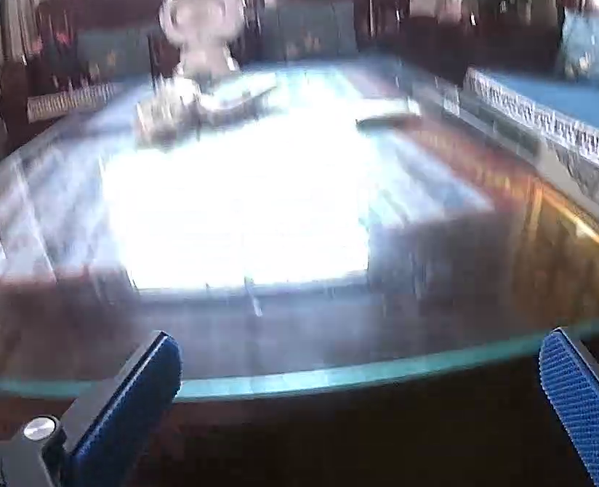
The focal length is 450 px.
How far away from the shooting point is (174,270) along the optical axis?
0.376 m

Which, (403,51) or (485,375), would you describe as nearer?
(485,375)

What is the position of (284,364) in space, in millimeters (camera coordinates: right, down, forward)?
(-10, 76, 273)

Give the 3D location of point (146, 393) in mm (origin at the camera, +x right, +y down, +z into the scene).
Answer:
(-36, 35, 96)

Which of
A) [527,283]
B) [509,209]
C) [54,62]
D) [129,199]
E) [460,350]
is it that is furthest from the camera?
[54,62]

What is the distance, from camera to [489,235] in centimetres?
38.7

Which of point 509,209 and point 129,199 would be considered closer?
point 509,209

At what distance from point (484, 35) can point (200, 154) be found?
60.21 inches

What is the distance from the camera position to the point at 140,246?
0.413m

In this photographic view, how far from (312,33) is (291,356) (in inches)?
85.61

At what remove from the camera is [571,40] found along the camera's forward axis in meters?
1.483

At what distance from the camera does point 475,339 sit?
0.900ft

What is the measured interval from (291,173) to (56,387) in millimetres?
379

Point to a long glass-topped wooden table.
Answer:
(286, 364)

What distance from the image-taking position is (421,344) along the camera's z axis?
27.7 centimetres

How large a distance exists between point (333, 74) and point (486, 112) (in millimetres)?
559

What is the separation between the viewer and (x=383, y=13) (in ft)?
7.110

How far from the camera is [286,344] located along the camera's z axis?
290 mm
